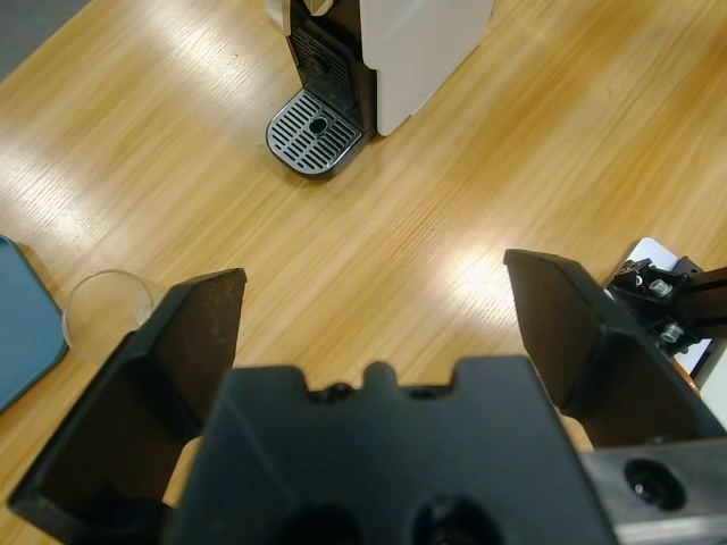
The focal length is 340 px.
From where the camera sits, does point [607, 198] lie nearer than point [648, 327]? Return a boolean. false
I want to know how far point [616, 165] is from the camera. Somewhere near 36.1 cm.
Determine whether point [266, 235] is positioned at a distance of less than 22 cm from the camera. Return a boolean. false
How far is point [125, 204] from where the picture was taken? I'd estimate 36.0 cm.
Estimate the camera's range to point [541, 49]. The depth is 38.6 cm.
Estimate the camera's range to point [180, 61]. Point [180, 61] sits about 38.7 cm away.
